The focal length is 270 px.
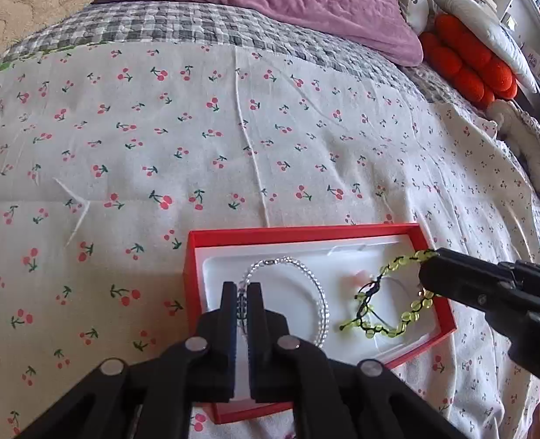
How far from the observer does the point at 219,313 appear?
9.3 centimetres

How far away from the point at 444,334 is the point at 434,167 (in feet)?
0.856

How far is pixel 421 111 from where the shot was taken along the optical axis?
0.380 metres

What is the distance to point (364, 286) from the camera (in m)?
0.169

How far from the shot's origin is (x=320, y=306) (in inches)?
5.89

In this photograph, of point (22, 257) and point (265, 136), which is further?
point (265, 136)

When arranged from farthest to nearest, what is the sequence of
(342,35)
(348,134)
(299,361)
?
(342,35), (348,134), (299,361)

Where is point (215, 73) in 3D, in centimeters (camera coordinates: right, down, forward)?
(-5.3, -15.4, 25.0)

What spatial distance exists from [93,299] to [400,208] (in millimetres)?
280

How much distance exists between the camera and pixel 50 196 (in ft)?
0.487

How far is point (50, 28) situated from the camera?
0.671 ft

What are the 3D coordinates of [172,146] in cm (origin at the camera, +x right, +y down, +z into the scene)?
(-7.9, -6.1, 20.6)

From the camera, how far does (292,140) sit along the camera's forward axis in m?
0.263

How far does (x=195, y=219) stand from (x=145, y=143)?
0.078 metres

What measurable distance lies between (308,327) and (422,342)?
0.089 metres

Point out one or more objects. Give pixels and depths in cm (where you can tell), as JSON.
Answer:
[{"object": "red box", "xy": [192, 294]}, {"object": "clear bead bracelet", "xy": [313, 294]}, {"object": "cherry-print sheet", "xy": [120, 145], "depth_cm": 18.5}]

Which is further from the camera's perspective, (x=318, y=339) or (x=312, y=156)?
(x=312, y=156)

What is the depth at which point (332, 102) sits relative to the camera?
0.311 m
